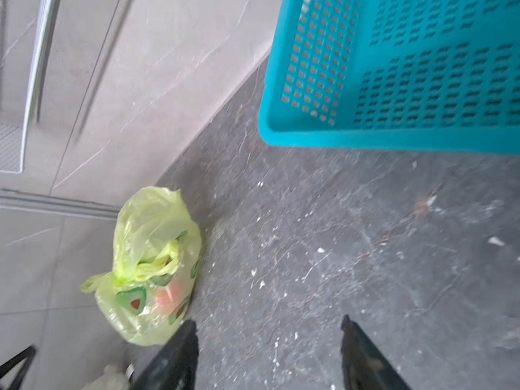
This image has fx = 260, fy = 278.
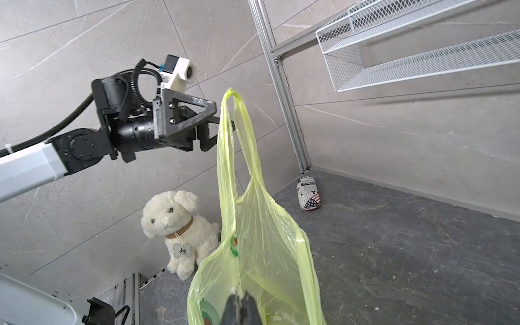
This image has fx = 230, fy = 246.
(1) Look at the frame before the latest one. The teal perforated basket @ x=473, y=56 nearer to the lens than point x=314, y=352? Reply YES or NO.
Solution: YES.
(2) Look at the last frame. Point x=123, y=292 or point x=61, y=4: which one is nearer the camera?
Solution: Point x=61, y=4.
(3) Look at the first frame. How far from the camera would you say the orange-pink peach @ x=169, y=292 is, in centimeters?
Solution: 45.1 cm.
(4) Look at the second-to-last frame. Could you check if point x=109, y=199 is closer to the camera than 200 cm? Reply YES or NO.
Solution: YES.
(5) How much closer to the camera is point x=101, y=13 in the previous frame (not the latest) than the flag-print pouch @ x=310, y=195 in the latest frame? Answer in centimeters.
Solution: 29.7 cm.
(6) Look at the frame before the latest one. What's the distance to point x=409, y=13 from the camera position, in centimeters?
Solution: 26.5 cm.
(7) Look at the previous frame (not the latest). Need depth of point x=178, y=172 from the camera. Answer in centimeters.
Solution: 66.0 cm.
